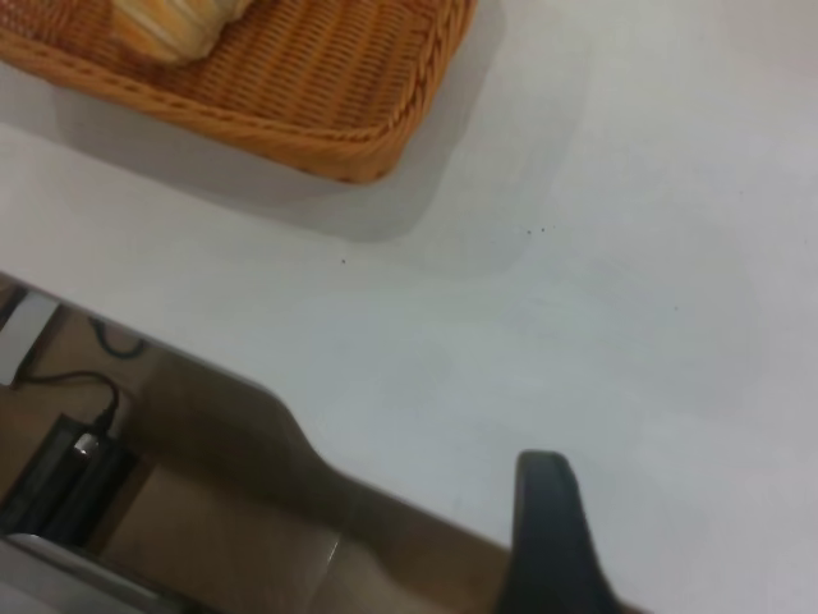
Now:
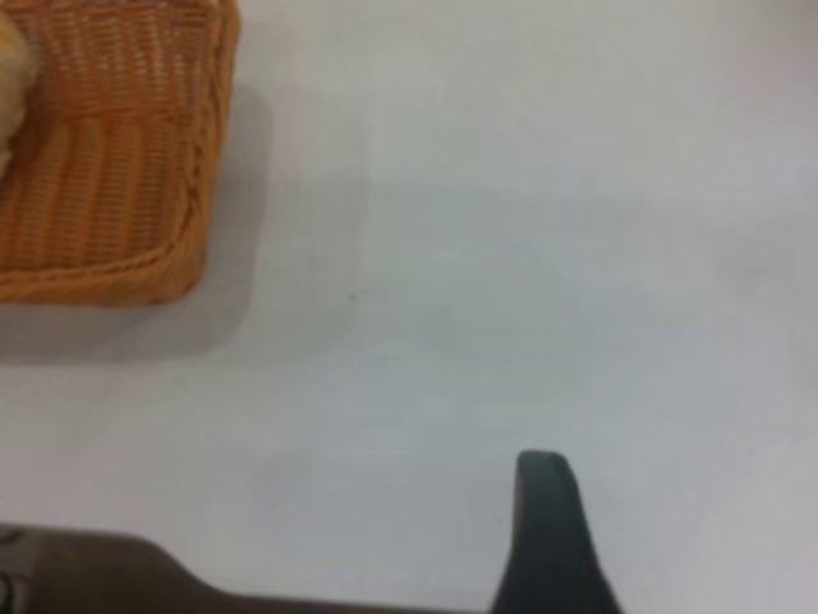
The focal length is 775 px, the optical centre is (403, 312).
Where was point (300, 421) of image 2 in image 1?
[445, 337]
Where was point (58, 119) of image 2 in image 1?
out of view
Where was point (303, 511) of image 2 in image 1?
[423, 421]
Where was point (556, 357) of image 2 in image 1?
[722, 359]
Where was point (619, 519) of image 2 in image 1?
[733, 540]
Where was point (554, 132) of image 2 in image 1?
[796, 127]
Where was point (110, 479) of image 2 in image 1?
[259, 331]
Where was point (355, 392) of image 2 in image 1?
[506, 327]
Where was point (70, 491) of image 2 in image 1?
[221, 330]
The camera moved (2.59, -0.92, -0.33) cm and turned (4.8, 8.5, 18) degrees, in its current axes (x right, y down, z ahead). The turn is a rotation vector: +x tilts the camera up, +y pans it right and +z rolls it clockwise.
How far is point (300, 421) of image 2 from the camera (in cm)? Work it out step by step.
In image 1: (445, 337)
Lens distortion: small
Corrected for the turn = (445, 337) rotated by (-4.8, -8.5, -18) degrees = (347, 405)
Shift in x = 347 - 300 = 47 px
Pixels from centre = 347 - 403 = -56 px
Depth = (focal length · move right - pixels from centre · move ahead) / shift = (775 · 2.59 - (-56) · (-0.33)) / 47 = (2007.25 - 18.48) / 47 = 1988.77 / 47 = 42.3 cm
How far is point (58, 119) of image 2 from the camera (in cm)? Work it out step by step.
In image 1: out of view, so can't triangulate
Depth by eye ≈ 49.4 cm
